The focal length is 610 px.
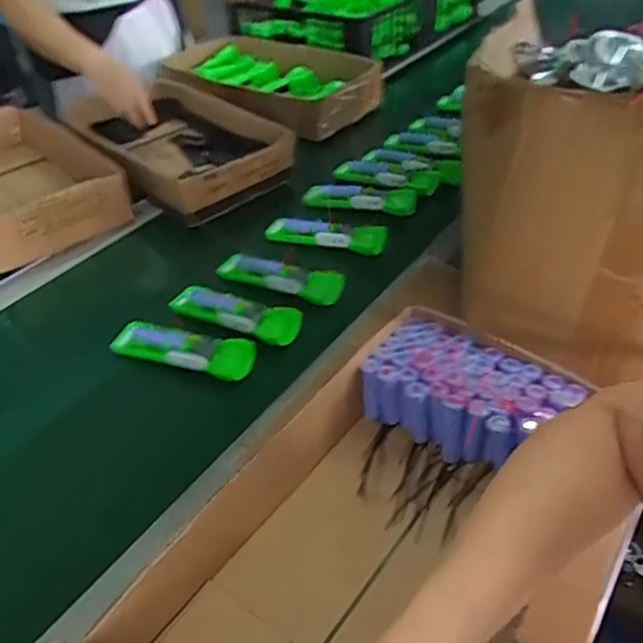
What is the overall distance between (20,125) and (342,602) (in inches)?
36.13

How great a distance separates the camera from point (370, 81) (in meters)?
0.95

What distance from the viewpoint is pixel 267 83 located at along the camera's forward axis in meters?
1.09

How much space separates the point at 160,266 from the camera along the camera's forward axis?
0.90m

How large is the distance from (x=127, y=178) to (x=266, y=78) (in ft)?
1.19

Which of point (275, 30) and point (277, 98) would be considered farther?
point (275, 30)

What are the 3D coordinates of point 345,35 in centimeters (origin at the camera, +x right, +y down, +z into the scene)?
(4.1, -48.3, 103.4)

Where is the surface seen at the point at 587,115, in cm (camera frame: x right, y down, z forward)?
(22.9, -17.7, 52.7)

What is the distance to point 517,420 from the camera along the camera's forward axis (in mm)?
508

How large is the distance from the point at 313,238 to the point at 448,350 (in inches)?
11.82

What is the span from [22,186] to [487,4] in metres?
0.89

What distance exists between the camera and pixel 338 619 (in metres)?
0.46

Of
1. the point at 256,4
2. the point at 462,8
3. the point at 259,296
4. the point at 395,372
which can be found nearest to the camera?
the point at 395,372

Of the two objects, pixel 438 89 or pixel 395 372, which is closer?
pixel 395 372

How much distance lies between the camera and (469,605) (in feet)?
1.03

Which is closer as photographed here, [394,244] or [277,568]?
[277,568]

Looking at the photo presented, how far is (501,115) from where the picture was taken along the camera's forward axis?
1.940 feet

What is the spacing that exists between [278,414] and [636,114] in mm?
409

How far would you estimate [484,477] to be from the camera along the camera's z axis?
552mm

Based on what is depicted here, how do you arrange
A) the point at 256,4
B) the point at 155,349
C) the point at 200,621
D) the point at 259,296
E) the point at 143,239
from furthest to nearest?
the point at 256,4, the point at 143,239, the point at 259,296, the point at 155,349, the point at 200,621

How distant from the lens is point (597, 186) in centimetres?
69.5

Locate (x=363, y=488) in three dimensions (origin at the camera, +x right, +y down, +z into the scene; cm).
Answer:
(3.7, 14.8, 54.3)

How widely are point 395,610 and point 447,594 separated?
0.522 ft
